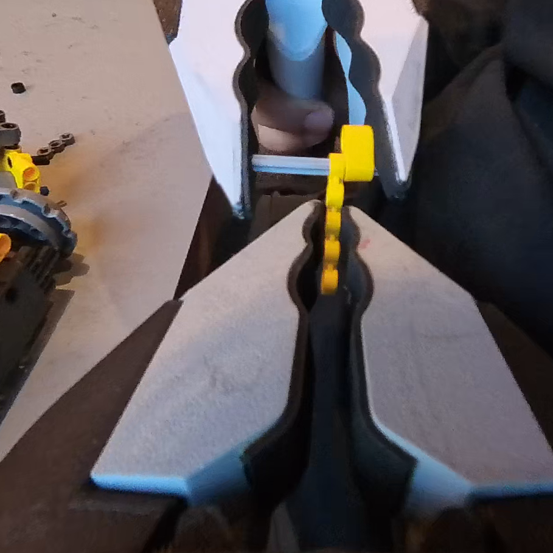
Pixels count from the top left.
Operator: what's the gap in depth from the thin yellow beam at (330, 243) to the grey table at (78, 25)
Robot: About 0.28 metres further away.
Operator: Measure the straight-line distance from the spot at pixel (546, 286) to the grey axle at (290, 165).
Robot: roughly 0.08 metres
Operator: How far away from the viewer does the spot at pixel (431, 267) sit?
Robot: Its depth is about 0.10 metres.
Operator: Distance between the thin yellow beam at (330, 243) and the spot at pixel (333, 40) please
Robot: That's roughly 0.12 metres.
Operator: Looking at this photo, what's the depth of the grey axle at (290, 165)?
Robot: Roughly 0.14 metres from the viewpoint.
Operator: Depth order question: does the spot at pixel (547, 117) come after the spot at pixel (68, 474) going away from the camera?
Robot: Yep.
